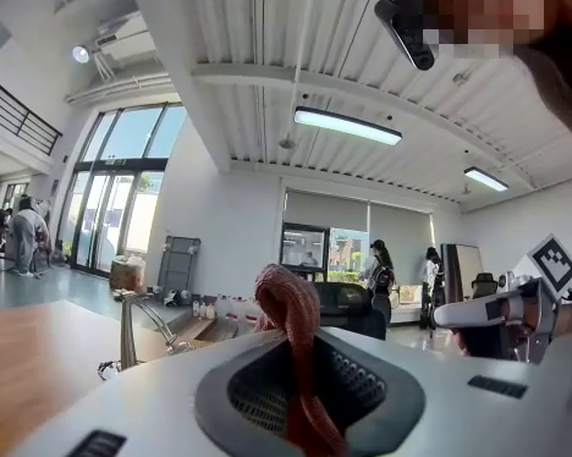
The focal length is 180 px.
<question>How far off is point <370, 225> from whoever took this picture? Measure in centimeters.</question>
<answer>368.7 centimeters.</answer>
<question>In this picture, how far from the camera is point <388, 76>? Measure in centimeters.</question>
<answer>139.0 centimeters.</answer>
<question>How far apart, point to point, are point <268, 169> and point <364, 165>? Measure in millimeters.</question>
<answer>1796 millimeters.</answer>
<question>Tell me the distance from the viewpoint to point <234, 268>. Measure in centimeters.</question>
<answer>309.3 centimeters.</answer>
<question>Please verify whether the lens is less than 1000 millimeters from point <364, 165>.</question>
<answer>No.</answer>
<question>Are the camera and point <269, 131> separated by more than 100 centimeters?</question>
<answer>Yes.</answer>
